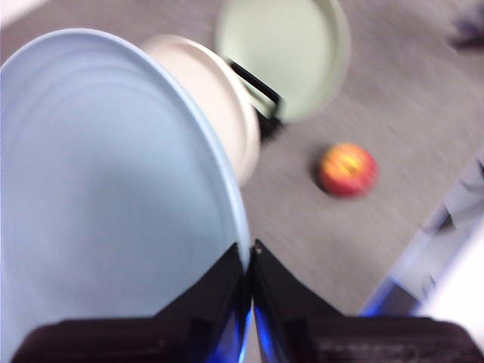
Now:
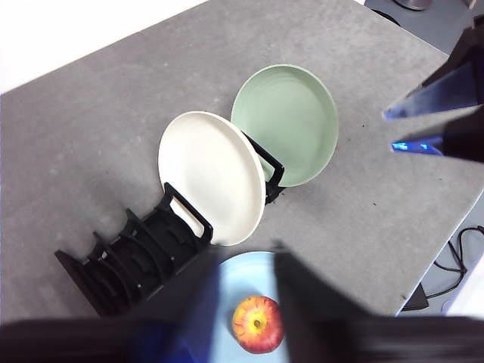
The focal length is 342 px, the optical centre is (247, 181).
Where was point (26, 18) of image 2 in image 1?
out of view
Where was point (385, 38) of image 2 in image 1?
out of view
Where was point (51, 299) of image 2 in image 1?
hidden
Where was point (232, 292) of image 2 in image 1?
hidden
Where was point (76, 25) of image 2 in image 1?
out of view
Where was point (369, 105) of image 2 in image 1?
[388, 14]
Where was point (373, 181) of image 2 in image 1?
[393, 106]
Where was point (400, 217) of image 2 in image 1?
[425, 145]
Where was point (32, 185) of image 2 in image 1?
hidden
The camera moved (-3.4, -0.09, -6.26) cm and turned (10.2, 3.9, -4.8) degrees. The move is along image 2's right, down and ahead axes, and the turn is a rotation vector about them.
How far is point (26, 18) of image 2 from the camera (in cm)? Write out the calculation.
Match in image 1: out of view, so can't triangulate
Depth by eye ≈ 62.1 cm
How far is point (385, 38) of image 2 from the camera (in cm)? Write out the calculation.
Match in image 1: out of view, so can't triangulate
Depth by eye ≈ 89.0 cm
